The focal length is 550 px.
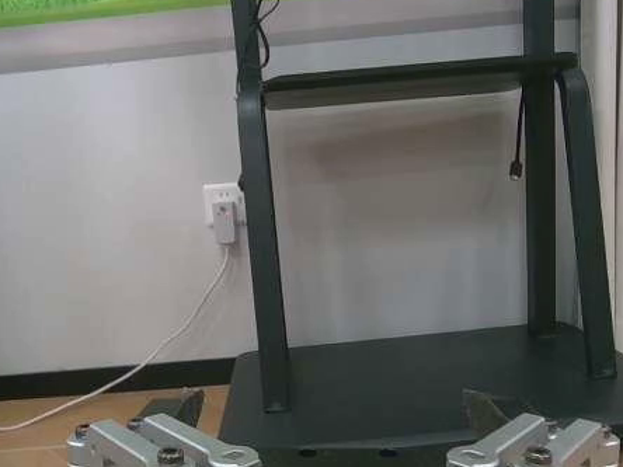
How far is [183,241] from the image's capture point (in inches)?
45.59

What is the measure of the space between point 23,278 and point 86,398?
0.293m

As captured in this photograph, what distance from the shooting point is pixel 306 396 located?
0.893m

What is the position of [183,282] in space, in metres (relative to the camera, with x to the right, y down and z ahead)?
(-0.275, 0.106, 1.169)

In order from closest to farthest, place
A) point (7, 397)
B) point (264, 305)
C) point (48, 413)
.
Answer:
point (264, 305) → point (48, 413) → point (7, 397)

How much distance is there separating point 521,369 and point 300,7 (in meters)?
0.794

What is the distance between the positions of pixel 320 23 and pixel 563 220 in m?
0.624

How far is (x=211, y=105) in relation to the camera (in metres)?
1.124

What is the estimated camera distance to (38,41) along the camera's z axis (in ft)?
3.629

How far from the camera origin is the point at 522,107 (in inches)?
41.23

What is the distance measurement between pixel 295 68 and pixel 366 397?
2.136 ft

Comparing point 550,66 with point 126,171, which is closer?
point 550,66

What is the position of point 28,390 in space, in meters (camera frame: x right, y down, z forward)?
(-0.628, 0.349, 1.185)

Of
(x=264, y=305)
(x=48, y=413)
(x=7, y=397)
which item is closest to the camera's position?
(x=264, y=305)

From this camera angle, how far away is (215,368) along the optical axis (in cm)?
118.9

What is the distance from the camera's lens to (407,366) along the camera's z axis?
0.987 m

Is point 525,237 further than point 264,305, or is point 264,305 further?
point 525,237

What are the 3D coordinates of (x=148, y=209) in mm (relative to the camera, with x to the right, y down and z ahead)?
(-341, -48, 1149)

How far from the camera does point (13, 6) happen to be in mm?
1097

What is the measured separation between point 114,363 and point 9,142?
51.3 centimetres

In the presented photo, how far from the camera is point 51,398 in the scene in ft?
3.864

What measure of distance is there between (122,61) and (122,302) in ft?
1.627
